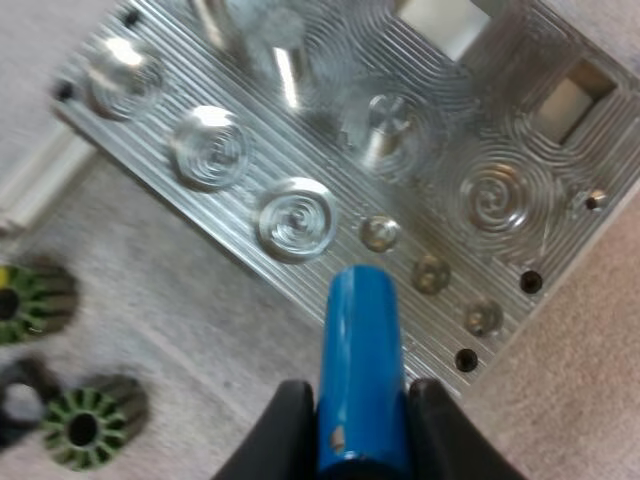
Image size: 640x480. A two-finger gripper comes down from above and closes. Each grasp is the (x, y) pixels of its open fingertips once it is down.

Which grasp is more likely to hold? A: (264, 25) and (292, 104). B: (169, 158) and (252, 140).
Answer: A

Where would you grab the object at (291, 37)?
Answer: [[247, 70], [329, 53]]

